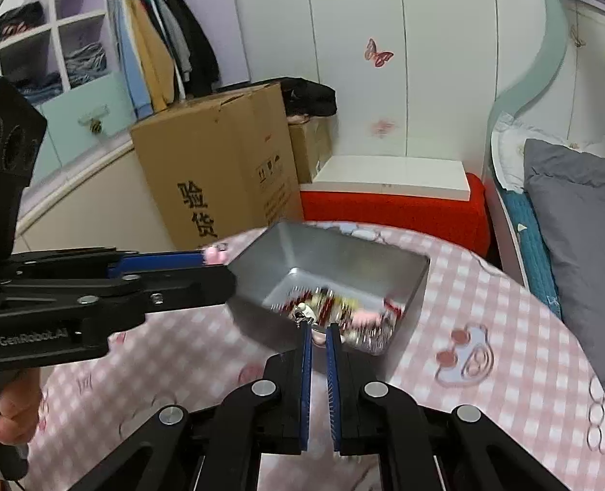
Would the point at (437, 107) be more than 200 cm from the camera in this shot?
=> No.
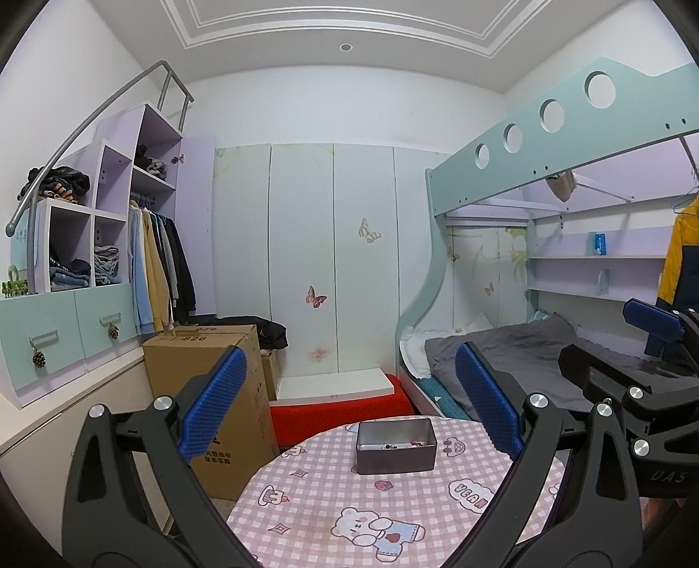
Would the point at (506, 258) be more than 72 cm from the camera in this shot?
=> Yes.
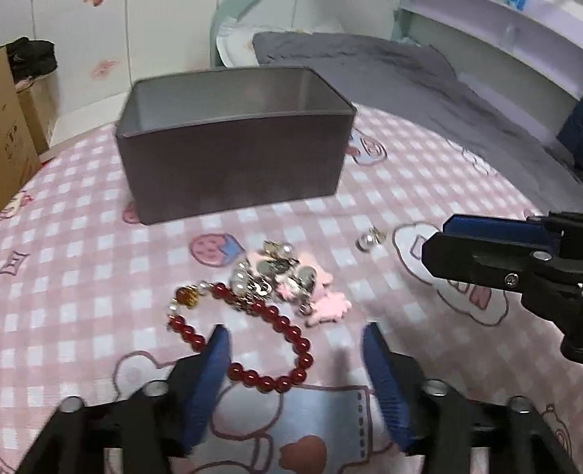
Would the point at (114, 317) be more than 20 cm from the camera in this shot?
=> No.
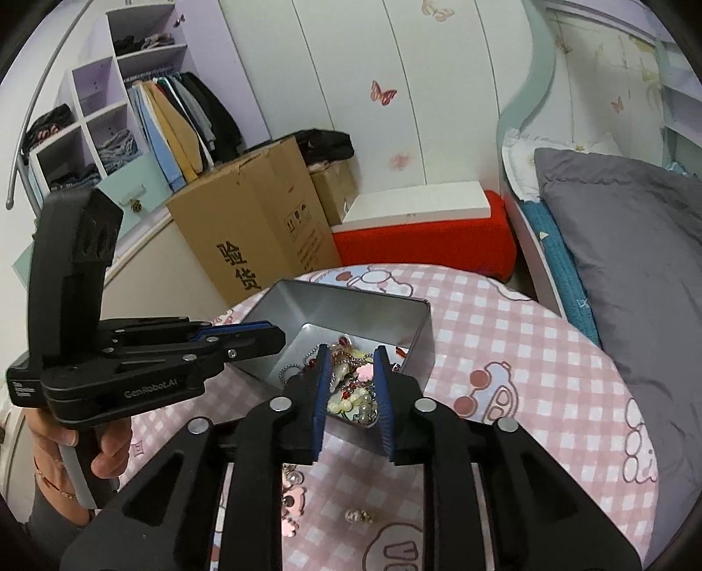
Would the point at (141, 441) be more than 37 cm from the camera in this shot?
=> No.
